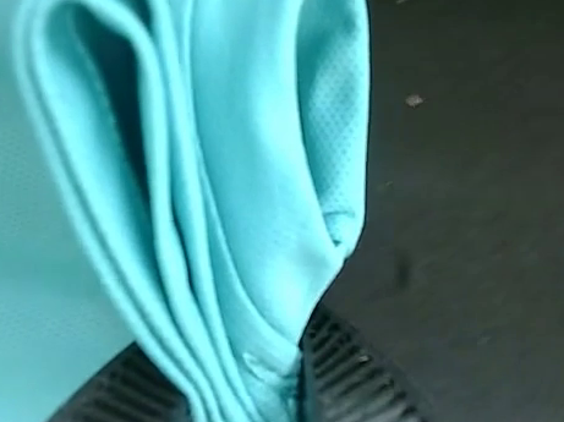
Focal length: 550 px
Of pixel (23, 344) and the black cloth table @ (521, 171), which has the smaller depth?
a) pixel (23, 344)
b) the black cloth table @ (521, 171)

a) pixel (23, 344)

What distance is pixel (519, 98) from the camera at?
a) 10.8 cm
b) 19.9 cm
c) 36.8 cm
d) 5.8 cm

b) 19.9 cm

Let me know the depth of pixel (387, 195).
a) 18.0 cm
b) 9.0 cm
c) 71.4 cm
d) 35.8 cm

a) 18.0 cm

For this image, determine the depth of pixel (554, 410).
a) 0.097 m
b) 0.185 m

b) 0.185 m

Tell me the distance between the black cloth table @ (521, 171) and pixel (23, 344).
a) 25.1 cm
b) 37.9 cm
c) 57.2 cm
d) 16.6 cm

d) 16.6 cm

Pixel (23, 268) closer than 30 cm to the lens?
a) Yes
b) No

a) Yes

